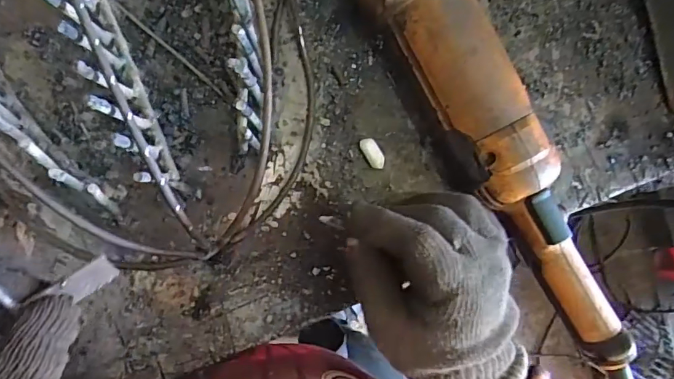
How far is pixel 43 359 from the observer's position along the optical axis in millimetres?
224

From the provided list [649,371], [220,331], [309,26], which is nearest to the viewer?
[220,331]

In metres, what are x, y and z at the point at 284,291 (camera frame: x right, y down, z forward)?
(-0.037, 0.073, 0.338)

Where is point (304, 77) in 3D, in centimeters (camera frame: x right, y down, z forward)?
(-2.5, -8.5, 36.1)

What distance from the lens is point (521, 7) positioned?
381 mm

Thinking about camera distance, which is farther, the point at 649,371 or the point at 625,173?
the point at 649,371

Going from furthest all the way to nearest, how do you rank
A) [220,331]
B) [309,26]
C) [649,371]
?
[649,371] → [309,26] → [220,331]

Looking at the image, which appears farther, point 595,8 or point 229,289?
point 595,8

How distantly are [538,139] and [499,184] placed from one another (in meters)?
0.037

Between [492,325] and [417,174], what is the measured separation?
12.9cm

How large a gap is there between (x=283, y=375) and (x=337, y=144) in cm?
16.5

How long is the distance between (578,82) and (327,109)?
0.201 metres

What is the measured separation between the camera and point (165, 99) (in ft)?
1.133

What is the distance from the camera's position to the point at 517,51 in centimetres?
37.6

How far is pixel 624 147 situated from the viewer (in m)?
0.375

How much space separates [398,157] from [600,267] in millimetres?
1136

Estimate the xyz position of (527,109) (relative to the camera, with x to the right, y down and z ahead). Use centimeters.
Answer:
(12.2, -5.1, 30.4)

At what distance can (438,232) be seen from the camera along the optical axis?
26.5cm

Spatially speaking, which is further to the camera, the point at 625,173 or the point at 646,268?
the point at 646,268

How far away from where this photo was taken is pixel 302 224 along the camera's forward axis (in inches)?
13.66

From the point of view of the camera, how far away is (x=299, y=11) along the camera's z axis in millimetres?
363

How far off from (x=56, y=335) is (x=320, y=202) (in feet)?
0.601

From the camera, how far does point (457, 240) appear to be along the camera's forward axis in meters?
0.270
